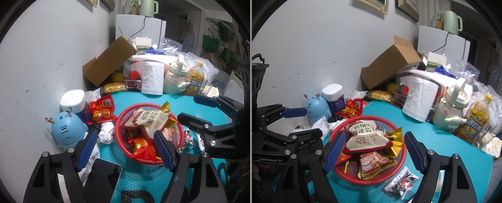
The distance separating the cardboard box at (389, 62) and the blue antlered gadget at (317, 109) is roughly 28.6 centimetres.
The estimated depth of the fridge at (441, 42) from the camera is 53.6 centimetres.
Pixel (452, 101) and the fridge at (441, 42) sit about 71.5 centimetres from each other.
